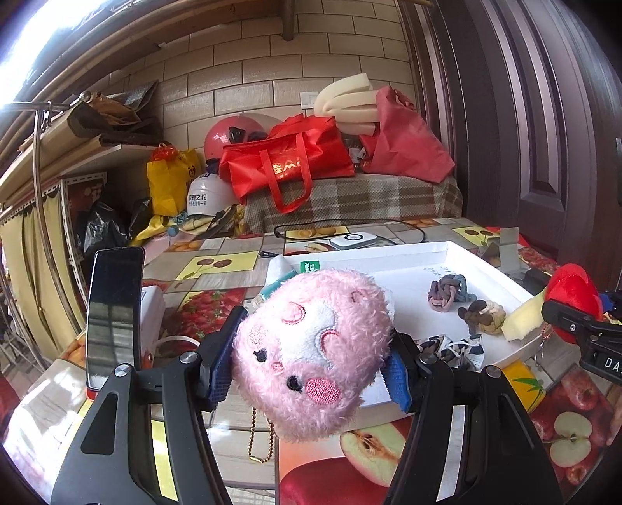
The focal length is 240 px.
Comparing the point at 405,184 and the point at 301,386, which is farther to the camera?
the point at 405,184

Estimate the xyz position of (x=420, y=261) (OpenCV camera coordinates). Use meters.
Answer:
(0.190, 0.011, 0.371)

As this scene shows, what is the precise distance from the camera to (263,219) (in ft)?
2.446

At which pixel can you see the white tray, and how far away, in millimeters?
(443,249), 369 millimeters

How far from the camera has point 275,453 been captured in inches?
4.97

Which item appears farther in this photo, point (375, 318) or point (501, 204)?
point (501, 204)

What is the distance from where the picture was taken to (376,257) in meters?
0.360

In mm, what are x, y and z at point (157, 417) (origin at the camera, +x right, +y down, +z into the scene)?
(-130, 141, 140)

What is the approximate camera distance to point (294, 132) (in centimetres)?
67.5

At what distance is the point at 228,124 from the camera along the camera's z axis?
2.417 feet

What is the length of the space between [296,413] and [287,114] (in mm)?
1084

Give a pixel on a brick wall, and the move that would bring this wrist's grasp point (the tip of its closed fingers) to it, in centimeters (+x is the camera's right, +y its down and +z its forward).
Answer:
[241, 78], offset (-29.8, -83.2, 70.9)

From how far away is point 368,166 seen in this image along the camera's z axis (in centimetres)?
78.0

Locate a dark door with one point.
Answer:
[544, 117]

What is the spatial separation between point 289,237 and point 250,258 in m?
0.127

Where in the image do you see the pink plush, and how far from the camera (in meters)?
[311,350], 0.080 meters

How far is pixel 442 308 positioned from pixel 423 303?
31mm

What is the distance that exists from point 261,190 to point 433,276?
1.790ft

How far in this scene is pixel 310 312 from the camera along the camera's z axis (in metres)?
0.088

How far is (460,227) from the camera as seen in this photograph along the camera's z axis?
1.773ft

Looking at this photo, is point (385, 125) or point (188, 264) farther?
point (385, 125)
